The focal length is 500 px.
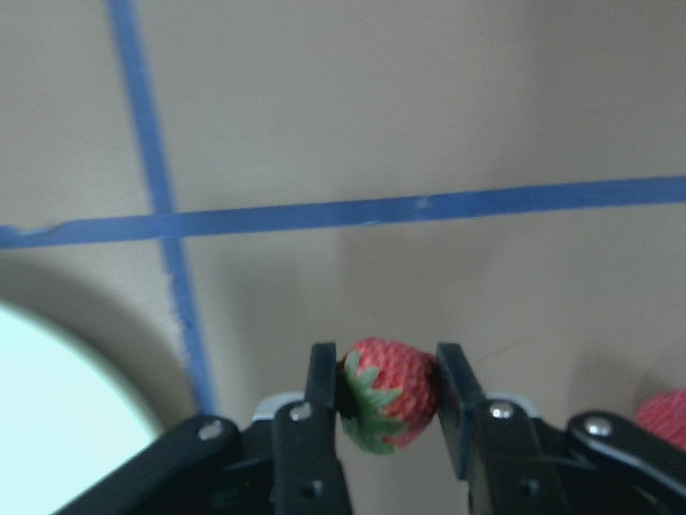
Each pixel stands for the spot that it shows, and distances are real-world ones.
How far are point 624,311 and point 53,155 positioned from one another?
22.9 centimetres

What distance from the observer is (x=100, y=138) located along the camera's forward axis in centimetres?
18.7

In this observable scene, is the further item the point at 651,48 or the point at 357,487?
the point at 651,48

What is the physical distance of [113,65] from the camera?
0.588 ft

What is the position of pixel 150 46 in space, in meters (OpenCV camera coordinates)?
(-0.071, -0.074, 0.177)

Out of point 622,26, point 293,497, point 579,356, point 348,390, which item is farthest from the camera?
point 579,356

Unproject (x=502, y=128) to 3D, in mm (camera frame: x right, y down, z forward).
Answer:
(54, -45, 179)

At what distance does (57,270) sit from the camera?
8.01 inches

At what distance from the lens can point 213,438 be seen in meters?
0.10

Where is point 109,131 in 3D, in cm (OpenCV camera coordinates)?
(-9.0, -4.6, 18.6)

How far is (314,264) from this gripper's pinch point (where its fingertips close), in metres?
0.06

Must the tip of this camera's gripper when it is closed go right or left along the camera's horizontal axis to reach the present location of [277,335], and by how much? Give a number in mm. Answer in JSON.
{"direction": "left", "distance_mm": 42}

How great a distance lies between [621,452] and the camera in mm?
95

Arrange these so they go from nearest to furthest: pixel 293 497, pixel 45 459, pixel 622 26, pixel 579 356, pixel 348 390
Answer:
pixel 293 497, pixel 348 390, pixel 622 26, pixel 579 356, pixel 45 459

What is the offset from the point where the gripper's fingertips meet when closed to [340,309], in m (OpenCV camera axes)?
(-0.016, -0.017, 0.044)

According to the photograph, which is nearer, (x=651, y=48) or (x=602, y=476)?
(x=602, y=476)

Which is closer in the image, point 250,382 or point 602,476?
point 602,476

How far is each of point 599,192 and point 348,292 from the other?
0.10 metres

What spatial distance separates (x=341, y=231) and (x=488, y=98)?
71 mm

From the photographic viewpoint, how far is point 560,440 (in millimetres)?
103

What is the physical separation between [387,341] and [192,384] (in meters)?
0.11

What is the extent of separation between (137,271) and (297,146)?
0.08m

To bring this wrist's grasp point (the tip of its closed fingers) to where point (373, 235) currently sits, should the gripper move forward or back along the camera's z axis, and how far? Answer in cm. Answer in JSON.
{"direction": "forward", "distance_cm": 3.4}

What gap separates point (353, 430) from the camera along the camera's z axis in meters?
0.11

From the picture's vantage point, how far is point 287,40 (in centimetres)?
17.4

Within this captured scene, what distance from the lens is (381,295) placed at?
200 mm

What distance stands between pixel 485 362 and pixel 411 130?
9.9 centimetres
